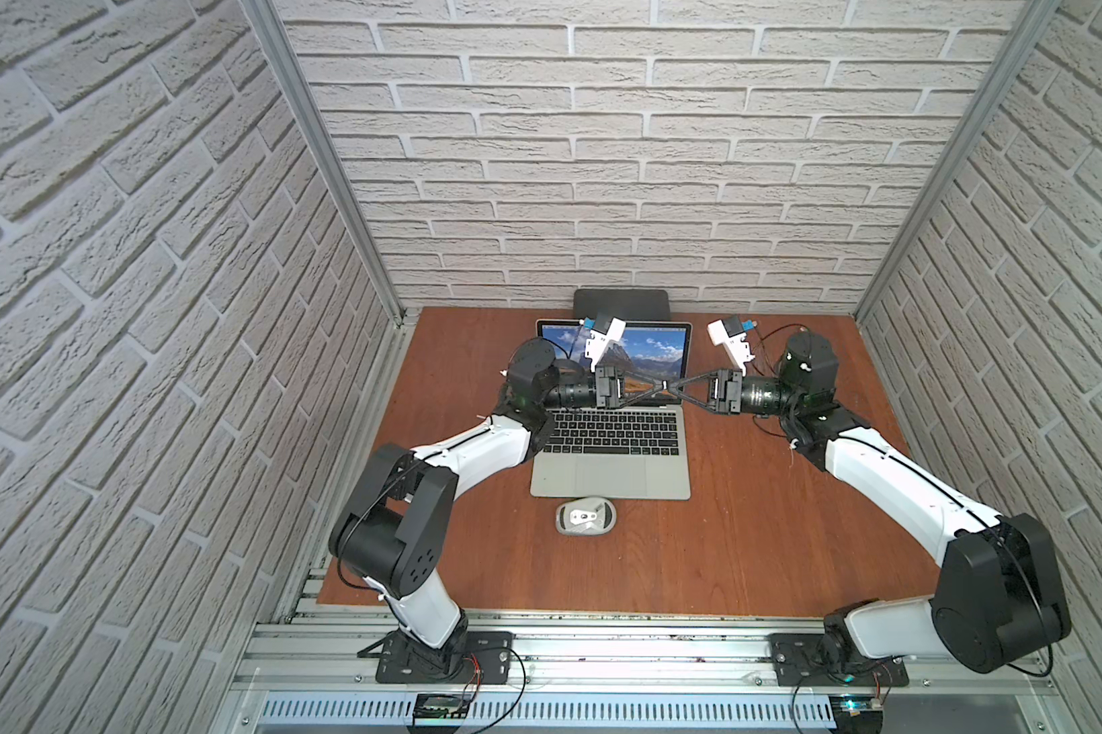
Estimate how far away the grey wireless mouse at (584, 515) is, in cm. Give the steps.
True span ~ 11.3 cm
Edges: (553, 515), (616, 515)
Apparent span = 616 - 553 = 63 px
Focal length ~ 490 px
Distance = focal length * true span / apparent span = 490 * 11.3 / 63 = 87.9 cm
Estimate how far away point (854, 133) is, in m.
0.92
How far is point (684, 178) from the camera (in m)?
0.99
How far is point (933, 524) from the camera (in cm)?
47.3
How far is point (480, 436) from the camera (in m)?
0.60
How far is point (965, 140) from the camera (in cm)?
89.0
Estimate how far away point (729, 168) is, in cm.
97.2
